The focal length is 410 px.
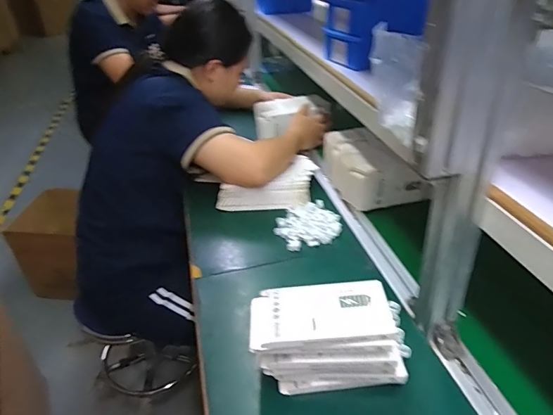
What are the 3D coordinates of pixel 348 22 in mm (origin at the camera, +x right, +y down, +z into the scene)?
(134, -344, 763)

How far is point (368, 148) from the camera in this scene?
0.814 m

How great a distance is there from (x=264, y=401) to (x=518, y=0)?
20.11 inches

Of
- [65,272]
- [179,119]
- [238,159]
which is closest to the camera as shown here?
[238,159]

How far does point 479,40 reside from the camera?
1.127ft

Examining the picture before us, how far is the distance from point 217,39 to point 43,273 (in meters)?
1.118

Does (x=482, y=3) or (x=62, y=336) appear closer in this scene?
(x=482, y=3)

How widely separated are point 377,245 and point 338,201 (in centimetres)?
14.1

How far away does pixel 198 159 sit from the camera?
816 millimetres

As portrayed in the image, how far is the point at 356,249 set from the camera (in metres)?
0.704

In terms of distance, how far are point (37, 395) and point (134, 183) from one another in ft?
1.840

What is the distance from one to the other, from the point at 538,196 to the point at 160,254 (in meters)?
0.760

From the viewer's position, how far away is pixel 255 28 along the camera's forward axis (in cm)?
139.3

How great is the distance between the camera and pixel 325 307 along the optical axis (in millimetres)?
458

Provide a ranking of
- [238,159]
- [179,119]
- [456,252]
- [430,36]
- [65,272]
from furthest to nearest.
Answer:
[65,272] → [179,119] → [238,159] → [456,252] → [430,36]

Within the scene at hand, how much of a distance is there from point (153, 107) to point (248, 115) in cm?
30.5

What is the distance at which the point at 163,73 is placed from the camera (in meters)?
0.888

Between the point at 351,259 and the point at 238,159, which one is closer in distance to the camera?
the point at 351,259

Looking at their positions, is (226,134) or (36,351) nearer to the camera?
(226,134)

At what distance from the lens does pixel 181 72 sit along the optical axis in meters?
0.917

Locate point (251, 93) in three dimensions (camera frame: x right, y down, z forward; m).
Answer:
(-0.067, -0.304, 1.099)

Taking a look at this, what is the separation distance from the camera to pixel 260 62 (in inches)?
59.57

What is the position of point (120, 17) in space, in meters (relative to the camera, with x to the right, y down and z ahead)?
(-0.548, -0.666, 1.441)
